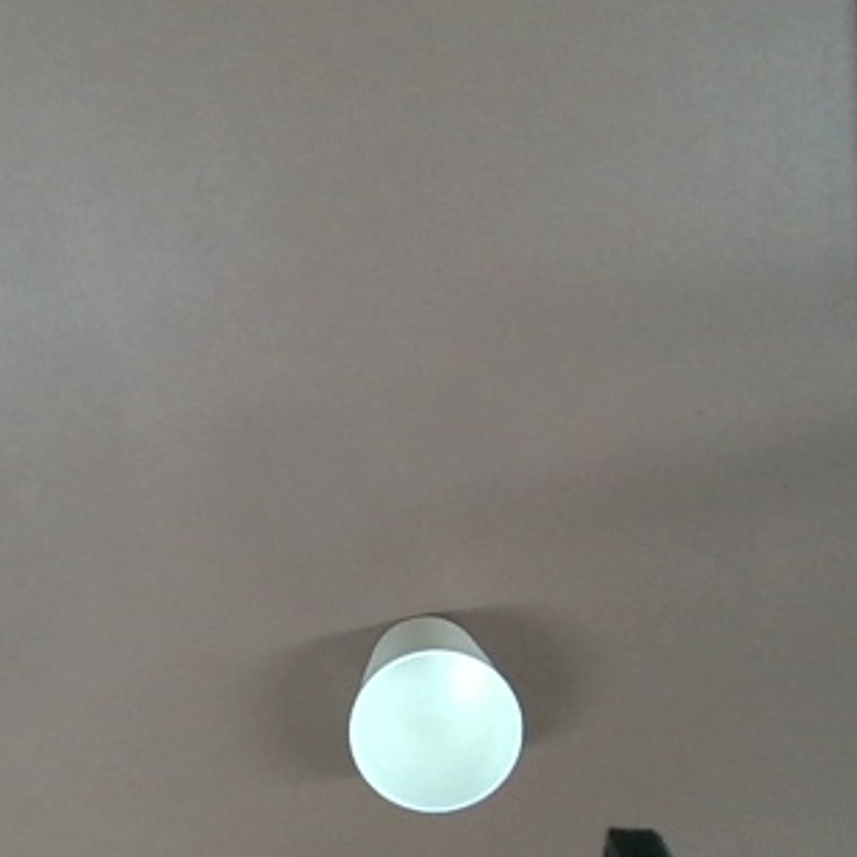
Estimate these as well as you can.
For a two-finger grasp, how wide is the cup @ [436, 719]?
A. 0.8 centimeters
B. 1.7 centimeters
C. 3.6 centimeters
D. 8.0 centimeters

D

